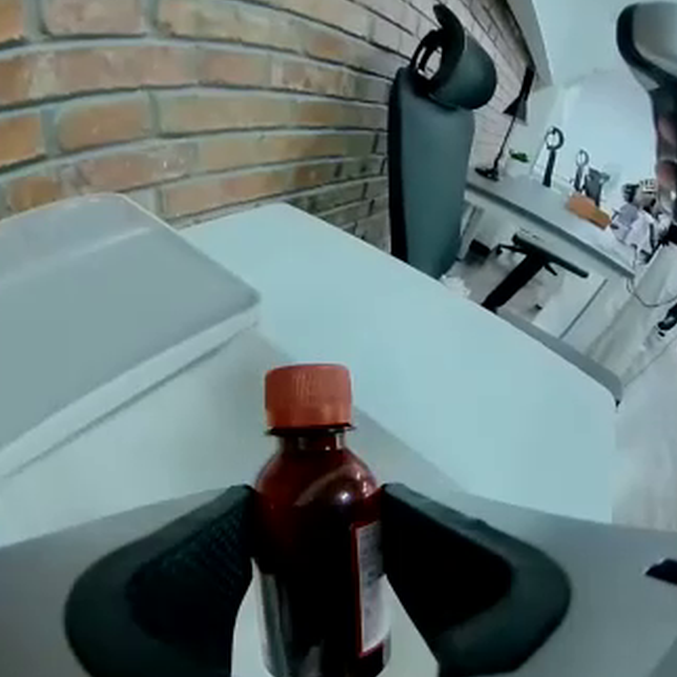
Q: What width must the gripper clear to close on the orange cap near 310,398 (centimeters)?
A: About 2.0 cm across.
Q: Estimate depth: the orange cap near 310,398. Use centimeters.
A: Looks like 10.4 cm.
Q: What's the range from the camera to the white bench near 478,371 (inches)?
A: Approximately 11.8 in.
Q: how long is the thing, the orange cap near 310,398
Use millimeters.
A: 29 mm, roughly.
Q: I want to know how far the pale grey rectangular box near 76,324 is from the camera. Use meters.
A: Estimated at 0.162 m.
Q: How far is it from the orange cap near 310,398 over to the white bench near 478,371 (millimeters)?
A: Approximately 260 mm.
